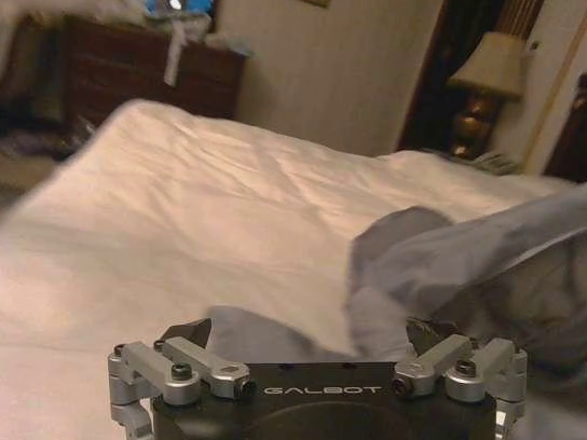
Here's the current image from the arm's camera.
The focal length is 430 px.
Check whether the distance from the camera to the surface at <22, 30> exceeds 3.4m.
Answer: no
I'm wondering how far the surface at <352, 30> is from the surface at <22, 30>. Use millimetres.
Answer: 2414
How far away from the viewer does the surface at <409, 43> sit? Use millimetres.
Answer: 3736
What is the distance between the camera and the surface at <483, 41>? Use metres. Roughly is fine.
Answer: 2.51
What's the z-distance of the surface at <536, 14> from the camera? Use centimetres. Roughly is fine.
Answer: 261
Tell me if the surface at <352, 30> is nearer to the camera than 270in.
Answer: yes
